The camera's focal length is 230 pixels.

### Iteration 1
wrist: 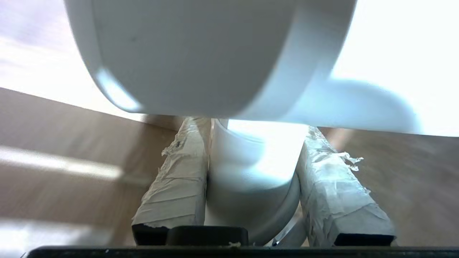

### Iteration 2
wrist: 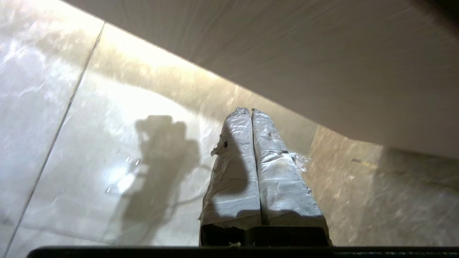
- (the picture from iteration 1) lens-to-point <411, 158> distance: 0.317 m
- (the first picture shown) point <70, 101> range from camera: 0.326 m
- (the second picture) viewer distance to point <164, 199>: 0.517 m
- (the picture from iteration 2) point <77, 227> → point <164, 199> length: 0.177 m
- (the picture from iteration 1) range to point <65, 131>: 0.296 m
